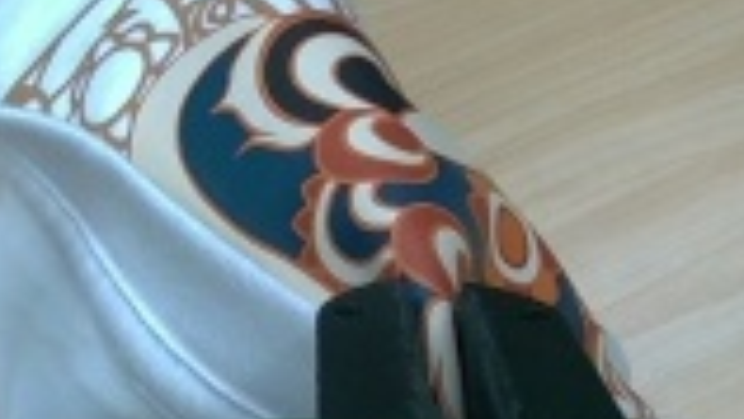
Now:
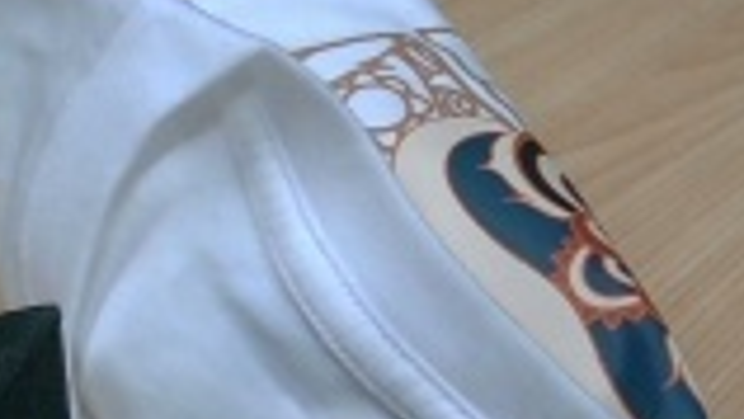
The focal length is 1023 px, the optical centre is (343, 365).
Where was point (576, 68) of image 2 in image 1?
out of view
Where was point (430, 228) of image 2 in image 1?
out of view
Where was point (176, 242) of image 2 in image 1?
out of view
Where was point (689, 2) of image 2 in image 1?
out of view
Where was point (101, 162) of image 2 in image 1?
out of view
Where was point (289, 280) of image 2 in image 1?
out of view
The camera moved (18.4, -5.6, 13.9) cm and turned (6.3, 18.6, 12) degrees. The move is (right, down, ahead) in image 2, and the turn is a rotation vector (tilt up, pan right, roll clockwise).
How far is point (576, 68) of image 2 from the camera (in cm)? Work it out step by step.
Match in image 1: out of view, so can't triangulate
Estimated depth ~ 31.0 cm
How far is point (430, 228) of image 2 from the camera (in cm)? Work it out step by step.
Match in image 1: out of view, so can't triangulate
Estimated depth ~ 18.0 cm
